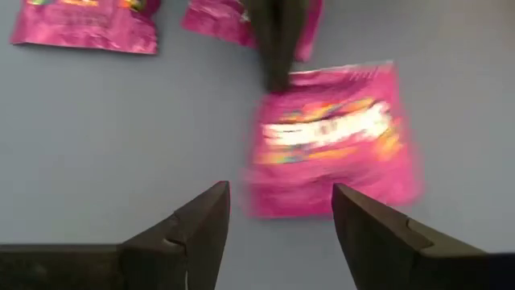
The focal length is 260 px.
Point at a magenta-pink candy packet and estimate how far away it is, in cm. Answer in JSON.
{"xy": [331, 138], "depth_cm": 13.1}
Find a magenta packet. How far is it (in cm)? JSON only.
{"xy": [215, 17], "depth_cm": 14.2}
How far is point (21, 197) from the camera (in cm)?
13.0
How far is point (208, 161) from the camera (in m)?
0.13
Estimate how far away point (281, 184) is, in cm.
12.8
